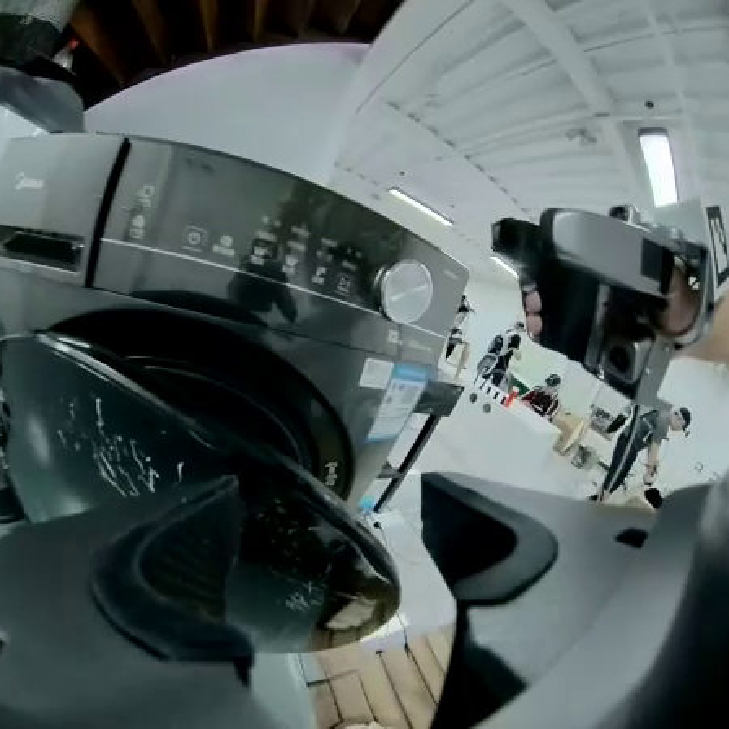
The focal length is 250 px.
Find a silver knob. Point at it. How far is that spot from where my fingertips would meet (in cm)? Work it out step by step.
Where the fingertips would meet: at (351, 474), depth ≈ 11.0 cm
Silver knob: at (405, 290), depth ≈ 23.8 cm
Forward = object depth - fingertip depth = 23.8 - 11.0 = 12.8 cm
Right of the fingertips ≈ 6.4 cm
Down from the fingertips ≈ -12.6 cm
Straight-line distance = sqrt(forward^2 + right^2 + down^2) = sqrt(12.8^2 + 6.4^2 + (-12.6)^2) = 19.1 cm
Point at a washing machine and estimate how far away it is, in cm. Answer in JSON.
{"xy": [225, 274], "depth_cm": 19.0}
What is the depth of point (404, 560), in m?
1.01
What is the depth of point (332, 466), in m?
0.33
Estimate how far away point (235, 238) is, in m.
0.18
